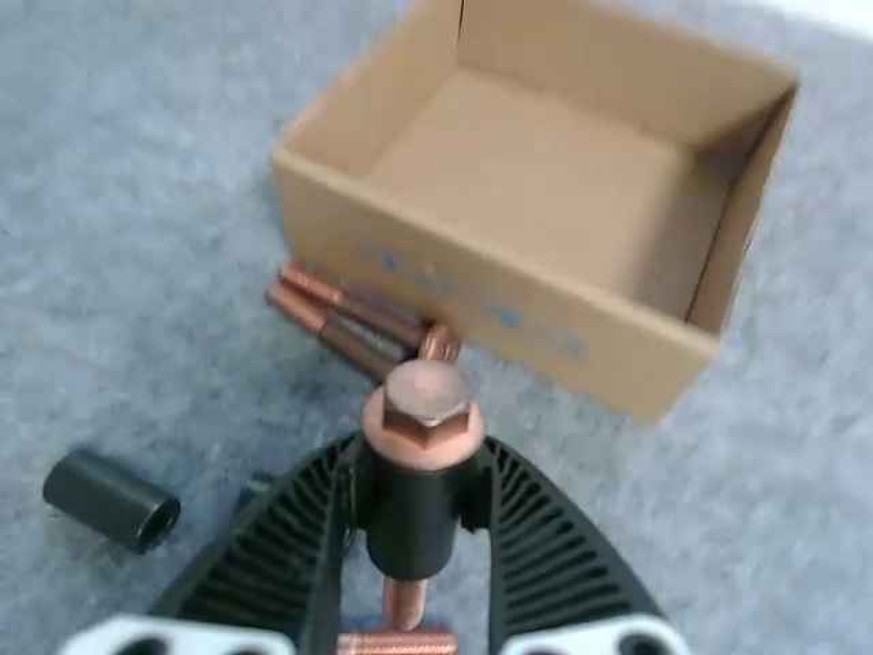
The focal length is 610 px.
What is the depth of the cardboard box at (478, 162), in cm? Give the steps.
Physical size ≈ 15.8 cm
Edge pixels: (309, 107), (746, 250)
Size in pixels = √((746 − 309)² + (250 − 107)²) = 460 px
Depth = focal length × physical size / size in pixels = 610 × 15.8 / 460 = 21.0 cm
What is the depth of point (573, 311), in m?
0.187
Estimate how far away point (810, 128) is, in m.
0.317
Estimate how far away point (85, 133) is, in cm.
27.2
